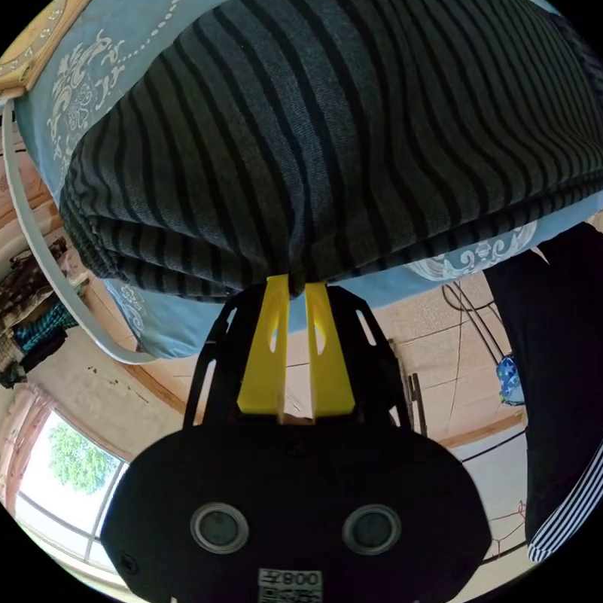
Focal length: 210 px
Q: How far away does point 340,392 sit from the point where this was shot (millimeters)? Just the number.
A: 70
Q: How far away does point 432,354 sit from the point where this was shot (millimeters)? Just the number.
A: 1210
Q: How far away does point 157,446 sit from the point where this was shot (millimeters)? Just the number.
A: 46
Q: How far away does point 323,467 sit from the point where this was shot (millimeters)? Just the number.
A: 45
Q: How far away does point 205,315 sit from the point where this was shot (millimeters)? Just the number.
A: 355
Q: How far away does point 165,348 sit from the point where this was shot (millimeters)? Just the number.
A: 408
